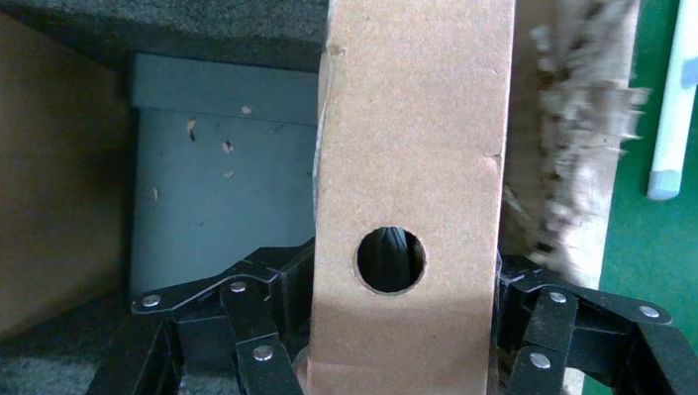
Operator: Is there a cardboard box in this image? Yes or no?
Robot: yes
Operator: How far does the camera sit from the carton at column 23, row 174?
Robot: 28.2 cm
